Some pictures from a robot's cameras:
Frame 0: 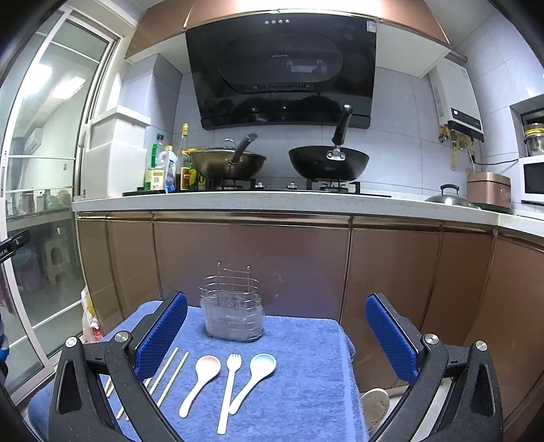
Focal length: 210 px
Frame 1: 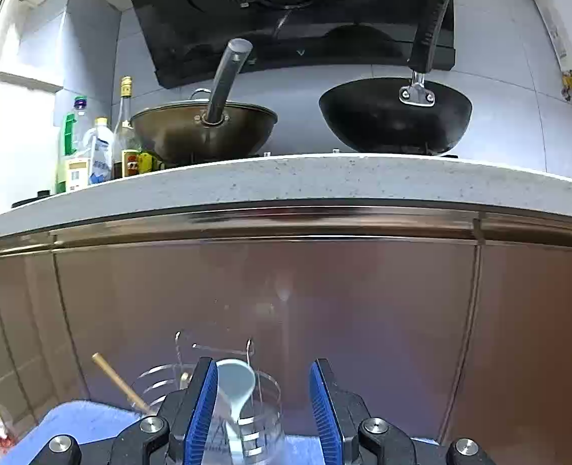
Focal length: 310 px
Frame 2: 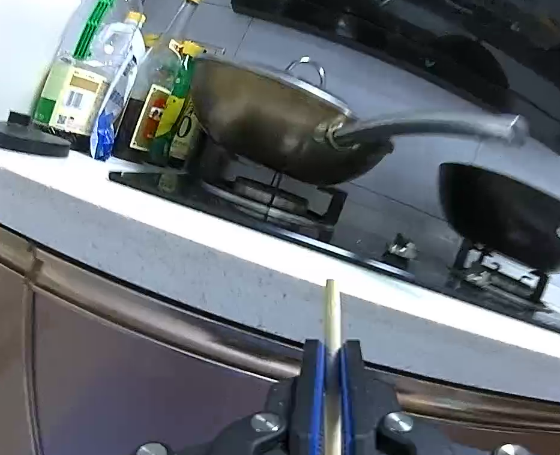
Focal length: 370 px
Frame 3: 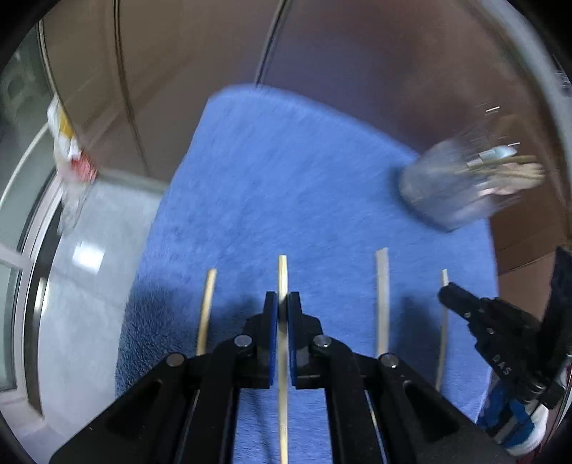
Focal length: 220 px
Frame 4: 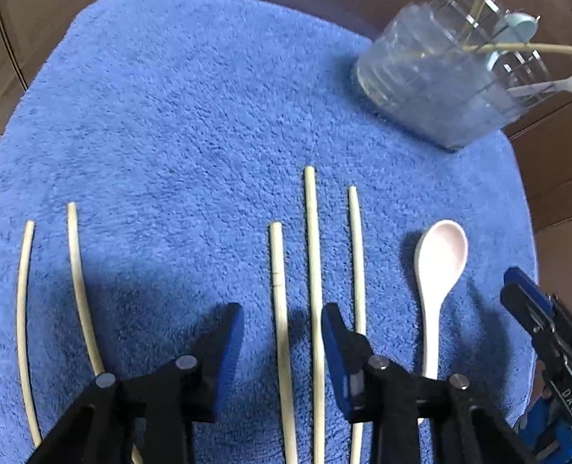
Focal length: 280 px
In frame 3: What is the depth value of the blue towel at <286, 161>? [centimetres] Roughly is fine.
21 centimeters

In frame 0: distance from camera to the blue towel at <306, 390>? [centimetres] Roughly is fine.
30 centimeters

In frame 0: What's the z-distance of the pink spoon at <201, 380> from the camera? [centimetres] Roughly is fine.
30 centimeters

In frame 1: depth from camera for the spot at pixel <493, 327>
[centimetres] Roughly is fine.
29 centimeters

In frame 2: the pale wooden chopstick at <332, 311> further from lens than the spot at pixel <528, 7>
No

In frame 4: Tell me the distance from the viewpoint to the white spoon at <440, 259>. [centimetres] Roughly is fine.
17 centimeters

